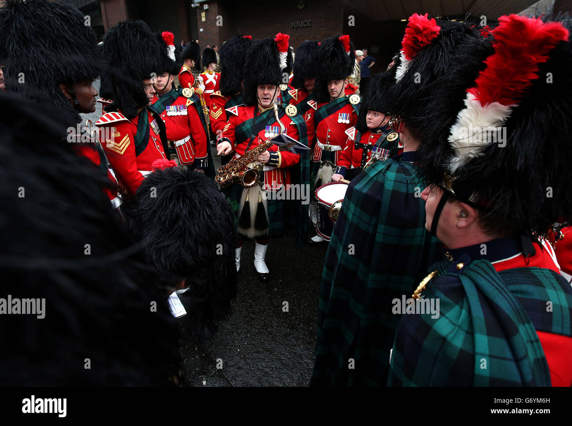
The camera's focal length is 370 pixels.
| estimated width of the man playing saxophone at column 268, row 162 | 0.65 m |
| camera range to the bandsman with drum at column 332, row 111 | 3.34 m |
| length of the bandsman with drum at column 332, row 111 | 1.92 m |
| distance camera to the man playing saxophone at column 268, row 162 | 2.68 m |
